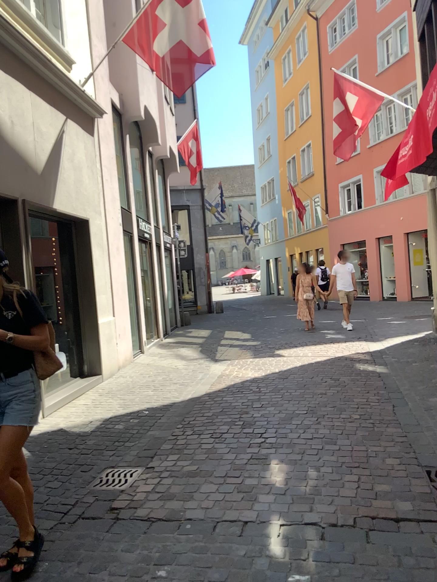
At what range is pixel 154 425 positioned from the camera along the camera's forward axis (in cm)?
470

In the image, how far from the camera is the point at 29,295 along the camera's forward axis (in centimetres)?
258

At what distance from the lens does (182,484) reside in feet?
10.8

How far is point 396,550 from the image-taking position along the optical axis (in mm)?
2371

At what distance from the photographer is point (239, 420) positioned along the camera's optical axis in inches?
181

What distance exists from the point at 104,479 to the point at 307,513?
1520 mm

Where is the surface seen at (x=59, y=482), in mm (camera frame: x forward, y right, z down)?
(3506, -1163, 1400)

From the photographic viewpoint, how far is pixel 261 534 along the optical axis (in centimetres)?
258

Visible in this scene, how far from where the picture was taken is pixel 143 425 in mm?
4723

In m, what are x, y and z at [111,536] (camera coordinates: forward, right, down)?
(2.71, -0.61, 1.39)

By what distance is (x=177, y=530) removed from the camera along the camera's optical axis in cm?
271

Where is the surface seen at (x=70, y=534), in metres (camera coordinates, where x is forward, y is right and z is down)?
(2.80, -0.86, 1.42)

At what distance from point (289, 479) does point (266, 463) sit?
32cm

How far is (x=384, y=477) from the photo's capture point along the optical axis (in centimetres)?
324
